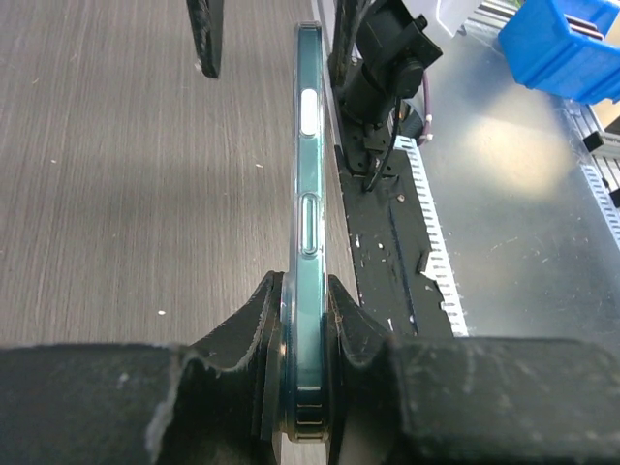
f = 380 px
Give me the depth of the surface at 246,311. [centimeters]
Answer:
About 10.0 cm.
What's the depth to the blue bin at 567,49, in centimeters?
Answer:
I'd estimate 60.3 cm.
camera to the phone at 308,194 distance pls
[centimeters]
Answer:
11.3 cm or so.
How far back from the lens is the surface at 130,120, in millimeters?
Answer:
The camera is 388 mm from the surface at 130,120.
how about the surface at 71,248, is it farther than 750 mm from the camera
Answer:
No
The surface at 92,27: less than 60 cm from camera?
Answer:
Yes
